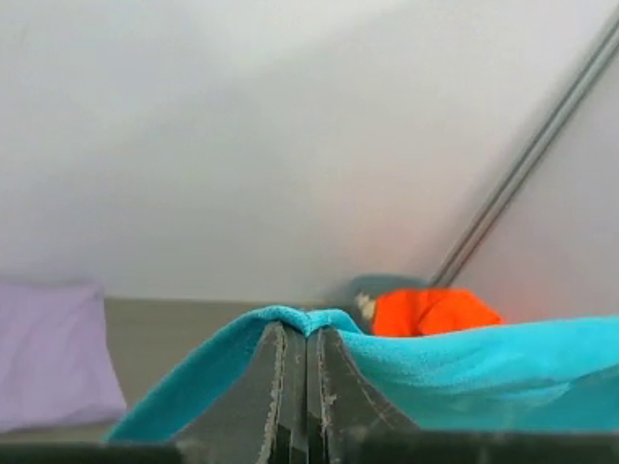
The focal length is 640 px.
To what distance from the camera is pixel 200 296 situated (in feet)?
3.390

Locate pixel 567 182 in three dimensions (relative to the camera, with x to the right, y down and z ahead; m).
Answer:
(0.422, -0.081, 1.036)

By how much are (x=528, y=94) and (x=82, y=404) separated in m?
0.800

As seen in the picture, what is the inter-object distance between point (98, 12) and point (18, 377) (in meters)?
0.427

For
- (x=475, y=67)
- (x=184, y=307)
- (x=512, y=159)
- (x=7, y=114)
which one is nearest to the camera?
(x=7, y=114)

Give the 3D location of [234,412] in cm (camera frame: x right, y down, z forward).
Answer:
(-1.0, 2.4, 8.5)

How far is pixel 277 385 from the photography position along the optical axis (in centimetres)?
9.6

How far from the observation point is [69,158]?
783mm

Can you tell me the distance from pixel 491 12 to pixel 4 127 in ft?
2.116

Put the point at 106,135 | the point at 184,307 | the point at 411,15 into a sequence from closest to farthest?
the point at 106,135
the point at 411,15
the point at 184,307

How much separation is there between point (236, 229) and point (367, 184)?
0.720ft

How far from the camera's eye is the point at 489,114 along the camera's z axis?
1.015 meters

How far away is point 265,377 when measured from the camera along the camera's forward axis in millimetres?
99

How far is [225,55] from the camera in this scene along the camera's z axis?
2.545 ft

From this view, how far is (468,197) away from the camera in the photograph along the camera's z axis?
112.9 centimetres

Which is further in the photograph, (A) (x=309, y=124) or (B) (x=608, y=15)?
(B) (x=608, y=15)

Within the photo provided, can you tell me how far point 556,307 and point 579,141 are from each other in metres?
0.271

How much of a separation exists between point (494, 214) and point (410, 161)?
23.2 centimetres

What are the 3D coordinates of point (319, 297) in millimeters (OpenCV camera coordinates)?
(18, 120, 1160)

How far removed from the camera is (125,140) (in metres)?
0.798

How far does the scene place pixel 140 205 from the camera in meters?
0.872

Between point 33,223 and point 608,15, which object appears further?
point 608,15

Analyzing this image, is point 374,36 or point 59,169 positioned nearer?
point 59,169
